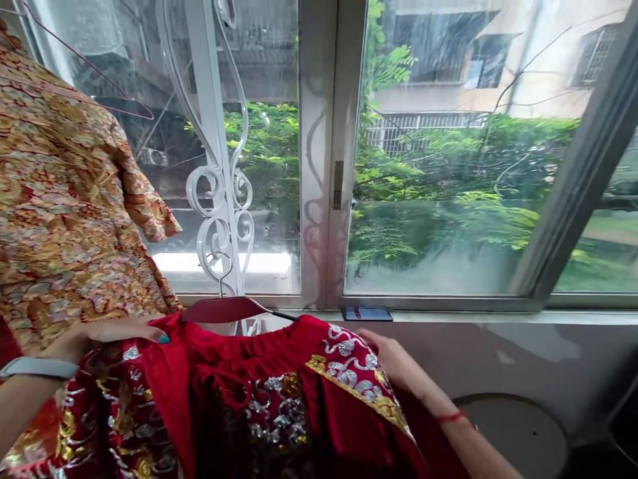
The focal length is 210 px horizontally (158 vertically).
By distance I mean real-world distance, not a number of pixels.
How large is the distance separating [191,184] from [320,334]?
1.006ft

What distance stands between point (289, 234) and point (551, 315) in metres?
1.081

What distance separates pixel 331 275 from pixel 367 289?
160mm

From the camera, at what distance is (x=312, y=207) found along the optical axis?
2.168 ft

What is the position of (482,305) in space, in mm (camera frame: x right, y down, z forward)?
(627, 339, 883)

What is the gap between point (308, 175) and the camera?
0.622 m

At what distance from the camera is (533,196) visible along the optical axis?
2.705 meters

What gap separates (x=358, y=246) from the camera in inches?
104.51

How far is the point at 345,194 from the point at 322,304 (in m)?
0.529

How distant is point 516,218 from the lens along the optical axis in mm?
2004

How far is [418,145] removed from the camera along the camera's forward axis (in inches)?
217.34

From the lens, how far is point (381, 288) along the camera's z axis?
32.46 inches

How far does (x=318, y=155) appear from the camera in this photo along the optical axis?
1.956ft

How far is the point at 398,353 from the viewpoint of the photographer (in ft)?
1.110

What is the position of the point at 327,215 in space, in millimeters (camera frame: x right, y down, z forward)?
(25, -100, 675)

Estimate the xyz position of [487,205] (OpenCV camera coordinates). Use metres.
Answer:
(1.419, -0.381, 1.932)

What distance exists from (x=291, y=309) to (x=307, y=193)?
582mm
